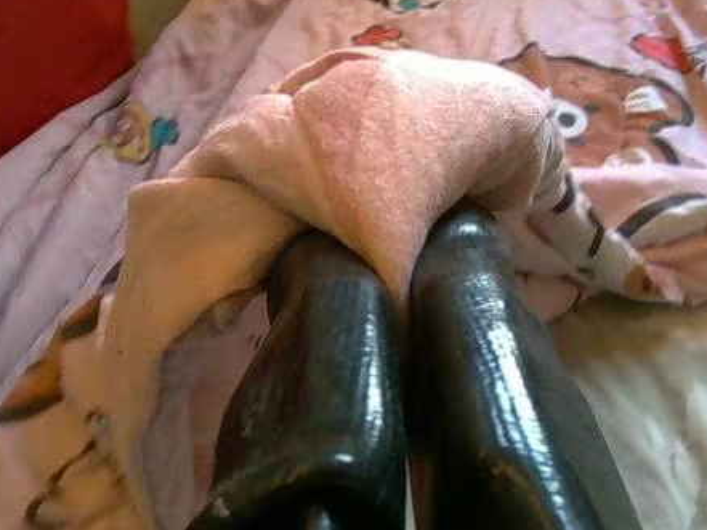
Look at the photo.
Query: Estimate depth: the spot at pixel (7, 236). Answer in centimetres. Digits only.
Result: 49.3
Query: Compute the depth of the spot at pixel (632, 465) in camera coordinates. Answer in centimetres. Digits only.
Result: 37.0
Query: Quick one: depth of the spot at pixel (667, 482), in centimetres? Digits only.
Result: 36.2
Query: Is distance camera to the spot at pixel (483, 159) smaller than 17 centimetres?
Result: Yes
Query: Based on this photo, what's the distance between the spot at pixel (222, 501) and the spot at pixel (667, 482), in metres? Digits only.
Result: 0.365
